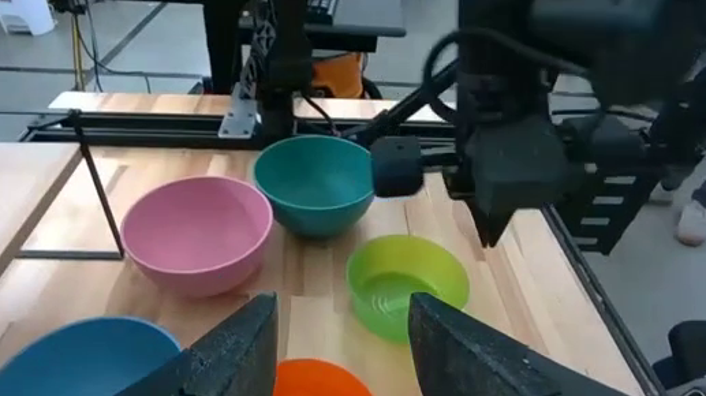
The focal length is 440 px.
line length the pink bowl at (x=195, y=227) to the green bowl at (x=402, y=265)	9 inches
depth to the green bowl at (x=402, y=265)	19 inches
the pink bowl at (x=195, y=227) width across	6 inches
the pink bowl at (x=195, y=227) z distance from camera	20 inches
